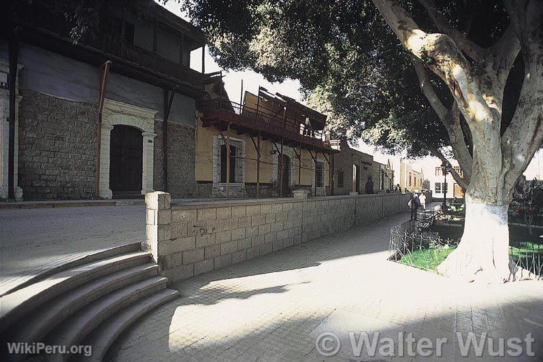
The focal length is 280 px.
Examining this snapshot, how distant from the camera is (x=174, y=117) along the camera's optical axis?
11.7 m

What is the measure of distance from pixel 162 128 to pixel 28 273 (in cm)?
897

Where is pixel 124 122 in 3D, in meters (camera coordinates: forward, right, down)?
(9.95, -5.24, -2.08)

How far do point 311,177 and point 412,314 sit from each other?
1629 centimetres

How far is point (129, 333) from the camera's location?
10.6 feet

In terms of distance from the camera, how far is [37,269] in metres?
3.14

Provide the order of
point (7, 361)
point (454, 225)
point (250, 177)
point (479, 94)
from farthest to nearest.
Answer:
point (250, 177) → point (454, 225) → point (479, 94) → point (7, 361)

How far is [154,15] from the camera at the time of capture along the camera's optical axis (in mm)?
10266

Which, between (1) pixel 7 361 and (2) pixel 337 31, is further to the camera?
(2) pixel 337 31

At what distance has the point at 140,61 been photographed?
33.0 ft

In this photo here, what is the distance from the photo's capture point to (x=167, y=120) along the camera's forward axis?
37.3 feet

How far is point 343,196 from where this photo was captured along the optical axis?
445 inches

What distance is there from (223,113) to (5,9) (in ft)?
23.1

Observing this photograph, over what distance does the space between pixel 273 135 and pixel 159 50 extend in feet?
22.1

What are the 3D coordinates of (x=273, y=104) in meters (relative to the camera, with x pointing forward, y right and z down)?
(16.58, 0.14, -4.56)

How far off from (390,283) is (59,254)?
5421 millimetres

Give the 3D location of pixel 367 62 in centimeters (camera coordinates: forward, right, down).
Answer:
(1066, 369, -452)

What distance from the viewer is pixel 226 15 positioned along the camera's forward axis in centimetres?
800

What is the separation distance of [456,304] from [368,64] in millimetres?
9128

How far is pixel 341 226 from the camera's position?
11156 mm

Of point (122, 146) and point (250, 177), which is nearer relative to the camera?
point (122, 146)

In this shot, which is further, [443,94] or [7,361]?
[443,94]

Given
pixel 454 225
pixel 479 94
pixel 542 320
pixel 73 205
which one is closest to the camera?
pixel 542 320
